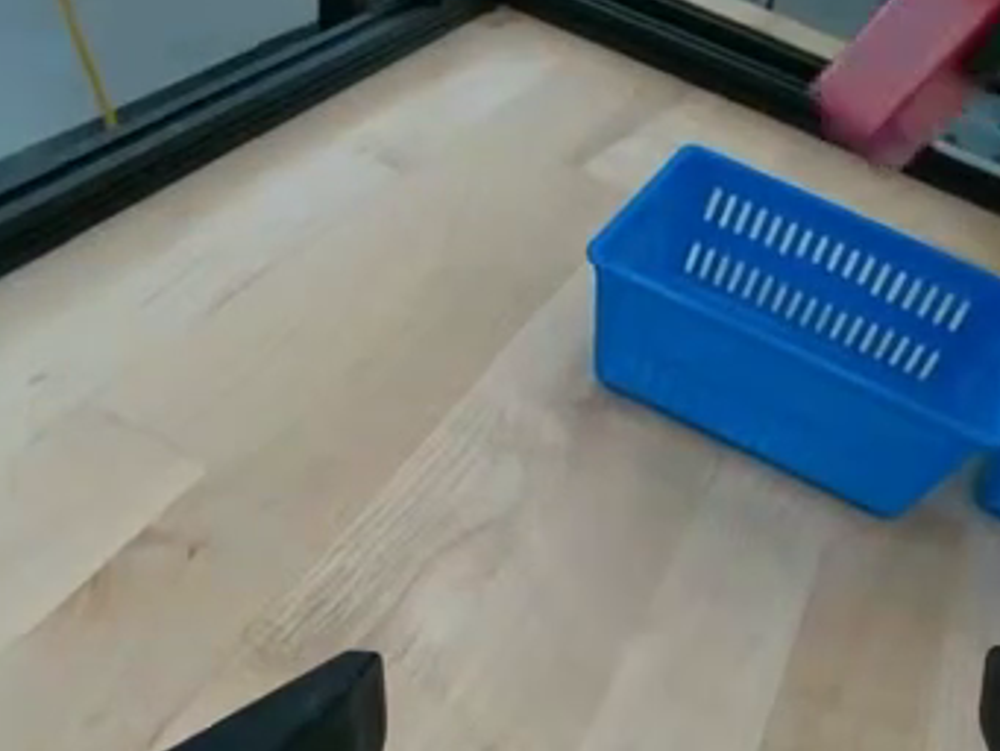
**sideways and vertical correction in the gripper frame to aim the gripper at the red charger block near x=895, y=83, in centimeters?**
To line the gripper up with the red charger block near x=895, y=83 in its own frame, it should move 7.5 centimeters right and 7.9 centimeters up.

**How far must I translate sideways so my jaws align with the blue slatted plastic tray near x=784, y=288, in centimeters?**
To be in line with the blue slatted plastic tray near x=784, y=288, the fingertips should slide 7.0 centimeters right.

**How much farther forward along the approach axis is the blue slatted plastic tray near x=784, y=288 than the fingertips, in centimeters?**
The forward offset of the blue slatted plastic tray near x=784, y=288 from the gripper's fingertips along the gripper's axis is 32.1 centimeters.

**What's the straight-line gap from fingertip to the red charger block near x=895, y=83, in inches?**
The distance separating the red charger block near x=895, y=83 from the fingertips is 8.9 inches.

